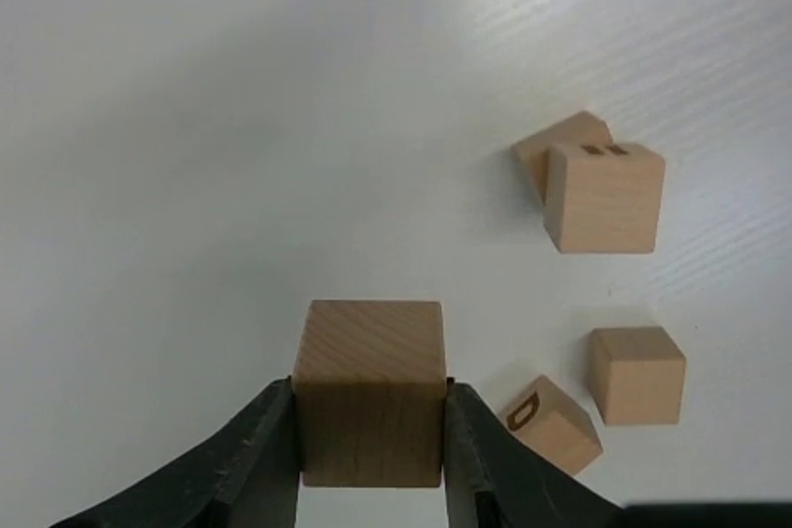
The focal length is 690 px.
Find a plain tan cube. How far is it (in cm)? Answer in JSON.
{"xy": [635, 365], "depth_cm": 26.1}
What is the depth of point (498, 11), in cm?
23.9
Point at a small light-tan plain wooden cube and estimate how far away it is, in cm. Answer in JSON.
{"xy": [542, 418], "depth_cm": 27.3}
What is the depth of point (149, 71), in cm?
25.1
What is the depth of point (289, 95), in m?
0.25
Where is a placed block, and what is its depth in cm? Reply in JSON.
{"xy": [370, 367], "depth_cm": 13.3}
